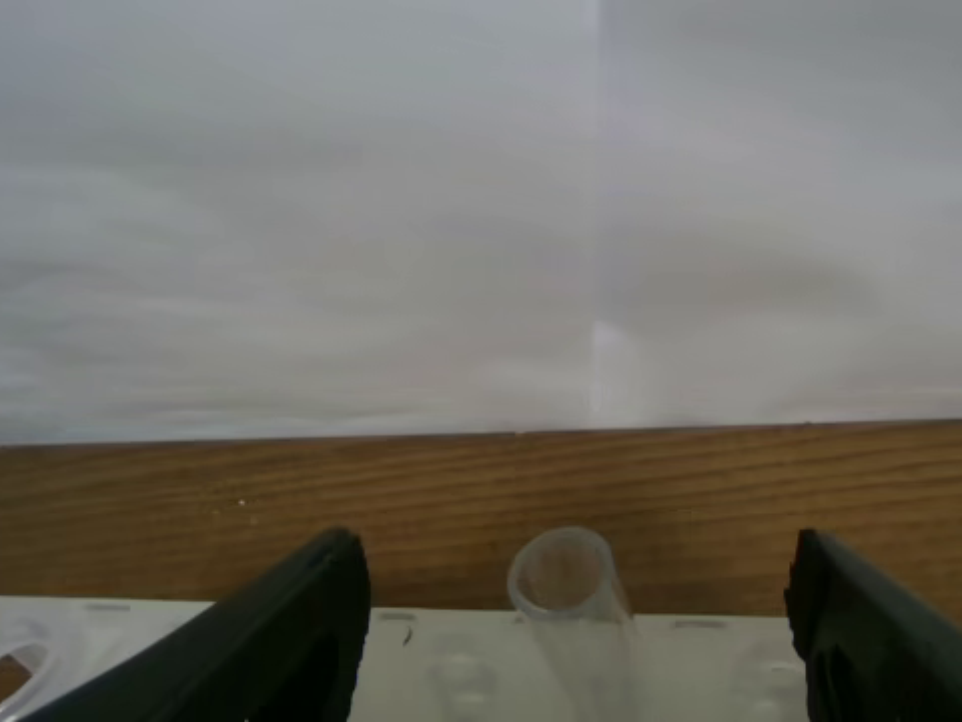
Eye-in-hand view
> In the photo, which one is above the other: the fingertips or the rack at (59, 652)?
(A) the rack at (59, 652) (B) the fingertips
B
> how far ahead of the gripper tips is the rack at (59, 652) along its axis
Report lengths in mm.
14 millimeters
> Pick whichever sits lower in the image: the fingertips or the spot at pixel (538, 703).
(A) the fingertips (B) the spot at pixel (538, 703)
B
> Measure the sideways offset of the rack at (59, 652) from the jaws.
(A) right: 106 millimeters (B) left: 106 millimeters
B
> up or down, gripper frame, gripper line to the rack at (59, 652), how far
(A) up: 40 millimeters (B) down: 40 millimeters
B
